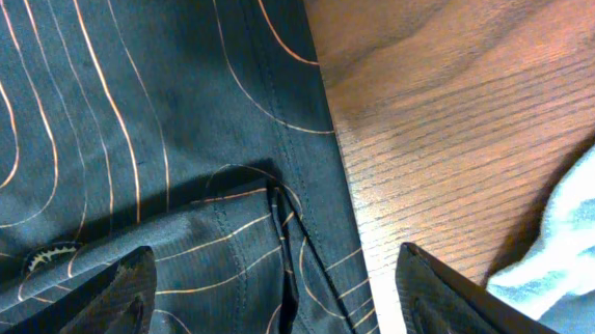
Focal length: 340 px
Would the part of the light blue garment near (551, 285) be in the half of this photo touching the neighbouring image if the neighbour went on the right?
yes
To group a napkin with the dark garment near (138, 129), which side of the photo, right or left, should it be placed on?
left
